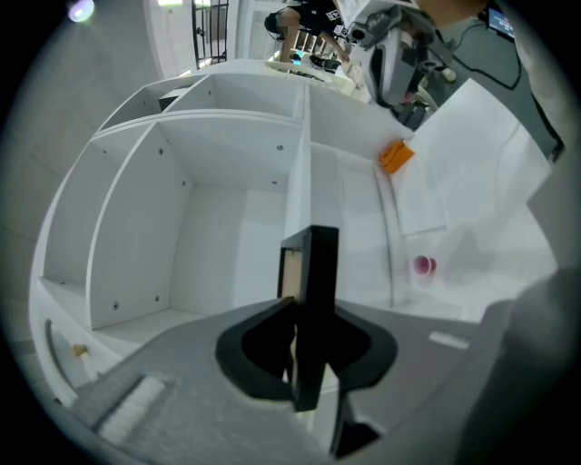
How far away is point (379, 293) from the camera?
0.423 metres

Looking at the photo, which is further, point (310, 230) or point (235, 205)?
point (235, 205)

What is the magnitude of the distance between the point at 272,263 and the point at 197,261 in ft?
0.703

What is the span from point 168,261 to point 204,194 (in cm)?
22.5

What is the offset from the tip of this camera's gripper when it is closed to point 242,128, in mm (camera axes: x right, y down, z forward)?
(-106, -250, 108)

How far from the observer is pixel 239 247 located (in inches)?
14.52

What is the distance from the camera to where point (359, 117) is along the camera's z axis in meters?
0.413

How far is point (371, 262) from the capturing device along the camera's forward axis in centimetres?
45.1

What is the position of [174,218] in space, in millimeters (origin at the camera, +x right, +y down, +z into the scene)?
(-332, -35, 310)

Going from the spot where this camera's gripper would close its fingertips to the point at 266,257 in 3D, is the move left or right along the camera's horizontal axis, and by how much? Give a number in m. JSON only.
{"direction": "left", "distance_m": 0.086}

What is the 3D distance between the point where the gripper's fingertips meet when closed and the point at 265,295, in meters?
0.281

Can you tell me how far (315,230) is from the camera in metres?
0.082

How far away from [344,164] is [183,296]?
2.498 feet

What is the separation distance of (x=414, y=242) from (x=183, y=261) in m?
0.797

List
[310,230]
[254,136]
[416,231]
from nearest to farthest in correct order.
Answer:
[310,230], [254,136], [416,231]

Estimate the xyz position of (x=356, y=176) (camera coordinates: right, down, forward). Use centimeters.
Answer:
(27.6, -24.2, 55.7)

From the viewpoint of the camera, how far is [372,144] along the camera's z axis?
0.522m

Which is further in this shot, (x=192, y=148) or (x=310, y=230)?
(x=192, y=148)

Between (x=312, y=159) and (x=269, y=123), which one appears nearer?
(x=269, y=123)

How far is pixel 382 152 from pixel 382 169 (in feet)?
0.283

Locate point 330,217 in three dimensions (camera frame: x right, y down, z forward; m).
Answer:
(0.128, -0.047, 0.468)

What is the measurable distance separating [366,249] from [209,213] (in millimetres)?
538

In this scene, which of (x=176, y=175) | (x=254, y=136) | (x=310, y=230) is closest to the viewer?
(x=310, y=230)

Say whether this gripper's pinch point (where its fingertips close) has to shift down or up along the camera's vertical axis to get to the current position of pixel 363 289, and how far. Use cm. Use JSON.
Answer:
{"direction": "down", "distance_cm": 14.6}

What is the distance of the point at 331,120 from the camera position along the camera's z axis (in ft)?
1.453

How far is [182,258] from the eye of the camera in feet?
1.058

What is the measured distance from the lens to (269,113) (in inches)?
8.46
